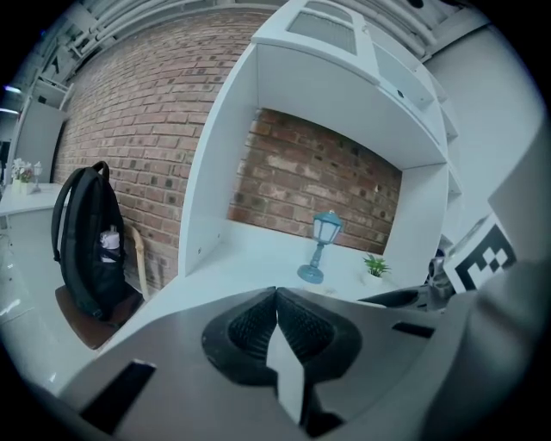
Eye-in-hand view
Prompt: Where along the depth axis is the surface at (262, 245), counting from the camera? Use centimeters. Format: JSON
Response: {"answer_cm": 45}

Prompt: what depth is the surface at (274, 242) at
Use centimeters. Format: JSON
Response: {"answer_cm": 45}

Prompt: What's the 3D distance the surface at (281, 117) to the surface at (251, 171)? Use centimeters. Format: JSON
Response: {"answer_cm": 27}

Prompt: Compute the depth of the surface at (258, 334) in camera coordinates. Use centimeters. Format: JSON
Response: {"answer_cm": 8}

